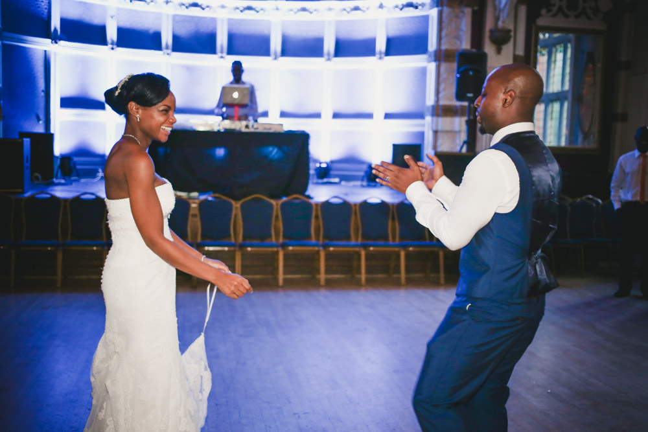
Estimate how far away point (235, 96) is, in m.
7.449
